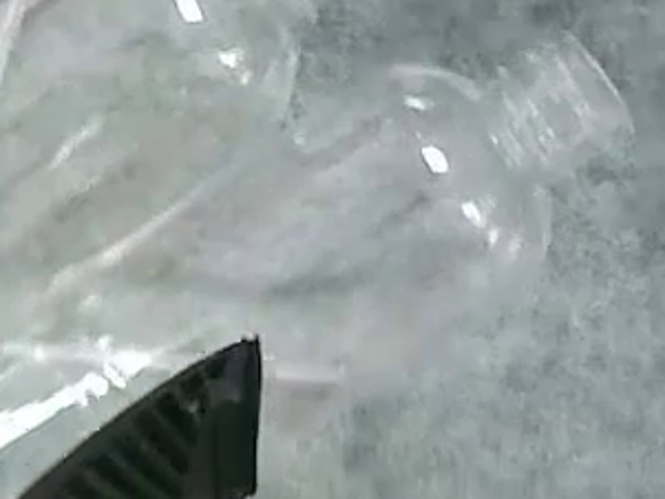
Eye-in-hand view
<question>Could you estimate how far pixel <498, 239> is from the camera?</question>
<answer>175 mm</answer>
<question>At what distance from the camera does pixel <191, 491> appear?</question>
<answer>108 mm</answer>
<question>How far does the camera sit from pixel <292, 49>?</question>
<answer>173 mm</answer>
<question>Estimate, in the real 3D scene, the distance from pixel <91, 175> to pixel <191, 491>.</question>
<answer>90 mm</answer>
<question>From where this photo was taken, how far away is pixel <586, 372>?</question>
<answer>178 mm</answer>
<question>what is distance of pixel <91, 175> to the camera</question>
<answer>184 mm</answer>
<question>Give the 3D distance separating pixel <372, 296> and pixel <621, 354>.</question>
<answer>46 mm</answer>
